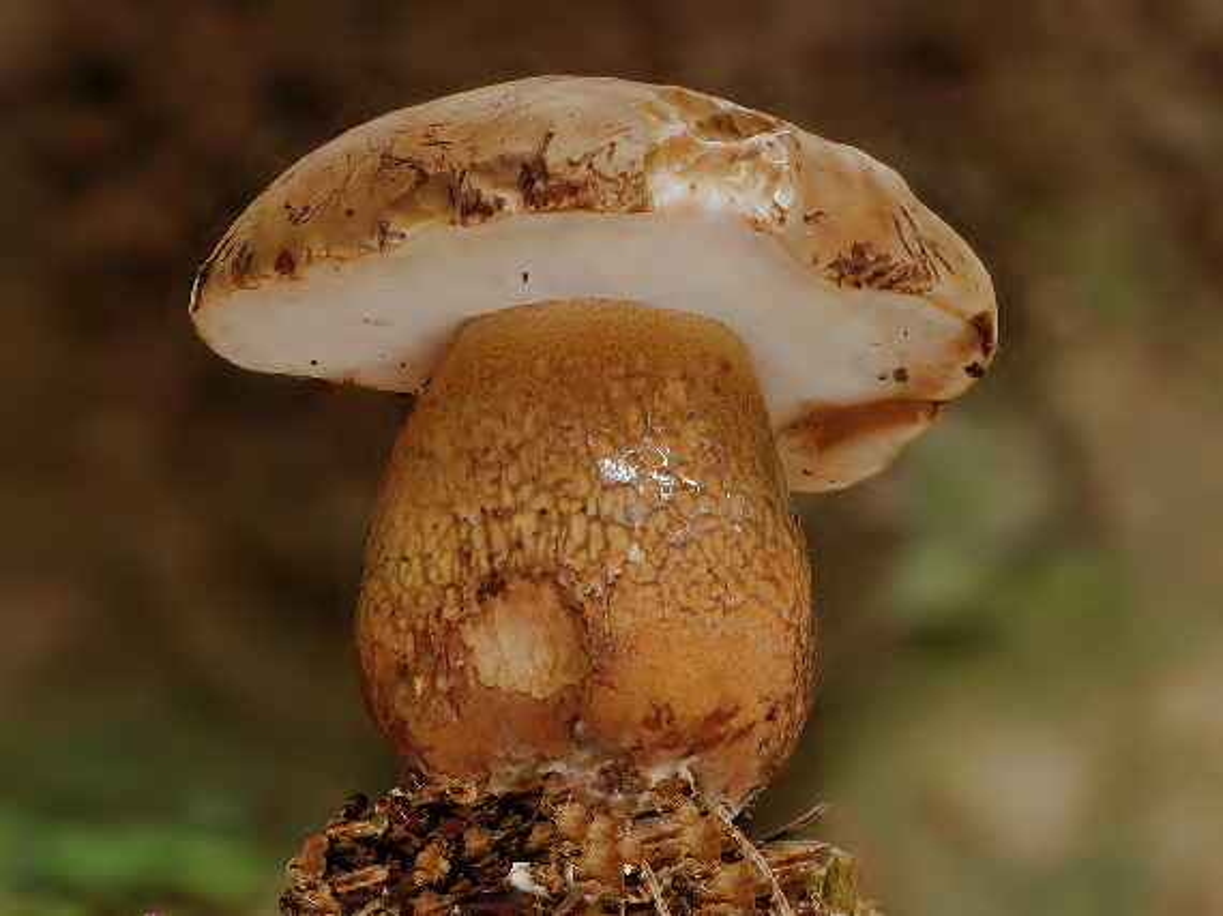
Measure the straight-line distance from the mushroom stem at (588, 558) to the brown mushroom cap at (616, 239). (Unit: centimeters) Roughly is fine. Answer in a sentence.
The direct distance between the mushroom stem at (588, 558) and the brown mushroom cap at (616, 239) works out to 3 centimeters.

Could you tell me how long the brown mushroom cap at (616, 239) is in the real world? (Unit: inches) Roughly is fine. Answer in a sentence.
Physically, the brown mushroom cap at (616, 239) is about 3 inches in length.

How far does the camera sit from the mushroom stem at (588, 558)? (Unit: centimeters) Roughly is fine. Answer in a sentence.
Along the camera's viewing axis, the mushroom stem at (588, 558) is 18 centimeters out.

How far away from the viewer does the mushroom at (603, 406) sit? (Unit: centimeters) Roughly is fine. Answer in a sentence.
From where the picture was taken, the mushroom at (603, 406) is about 19 centimeters away.

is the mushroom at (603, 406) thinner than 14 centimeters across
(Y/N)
Y.

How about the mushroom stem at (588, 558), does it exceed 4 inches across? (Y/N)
N.

